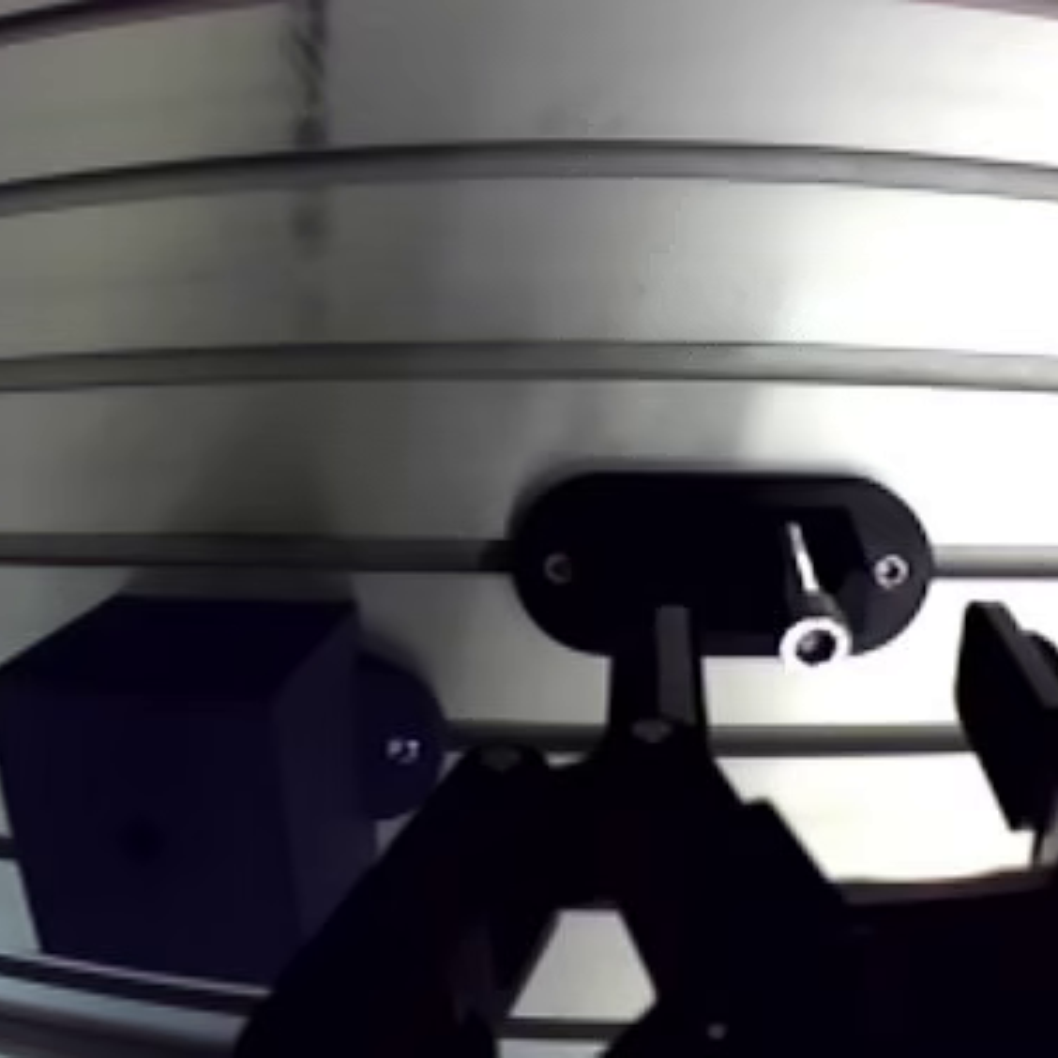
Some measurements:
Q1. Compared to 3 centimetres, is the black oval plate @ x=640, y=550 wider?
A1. Yes.

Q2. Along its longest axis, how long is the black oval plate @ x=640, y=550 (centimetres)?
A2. 10.6 centimetres.

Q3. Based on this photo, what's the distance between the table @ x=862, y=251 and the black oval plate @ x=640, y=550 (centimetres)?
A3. 9.2 centimetres.

